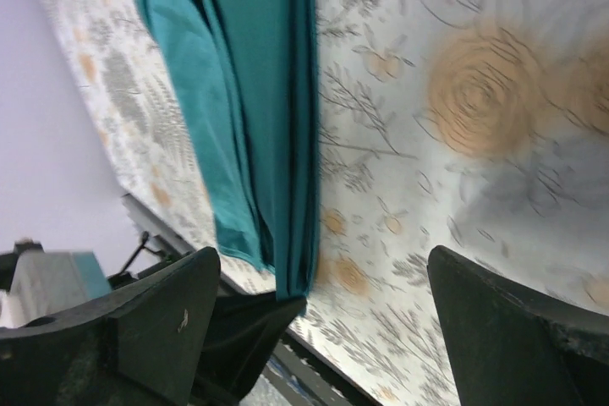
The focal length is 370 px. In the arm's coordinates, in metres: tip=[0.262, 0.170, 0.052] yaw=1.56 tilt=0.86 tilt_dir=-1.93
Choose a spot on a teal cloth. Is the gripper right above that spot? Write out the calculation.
Teal cloth: pixel (258, 30)
Where the gripper would land: (398, 205)
Gap right in the image ≈ -0.097 m
Gap up in the image ≈ 0.067 m
Image right, in the arm's axes = (cos(yaw), sin(yaw)) = (cos(1.56), sin(1.56)) = (0.011, 1.000)
Image up, in the arm's axes = (-sin(yaw), cos(yaw)) = (-1.000, 0.011)
Move = gap right × image right + gap up × image up = -0.097 × (0.011, 1.000) + 0.067 × (-1.000, 0.011) = (-0.068, -0.096) m
Target = tip + move = (0.262, 0.170) + (-0.068, -0.096) = (0.194, 0.074) m
Length of the move = √((-0.068)² + (-0.096)²) = 0.118 m
Lined up (within 0.02 m)? 0.118 ≥ 0.02, so no
